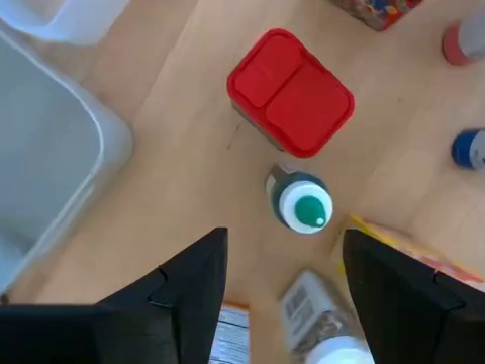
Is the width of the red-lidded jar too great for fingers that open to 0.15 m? no
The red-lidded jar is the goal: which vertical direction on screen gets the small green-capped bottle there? up
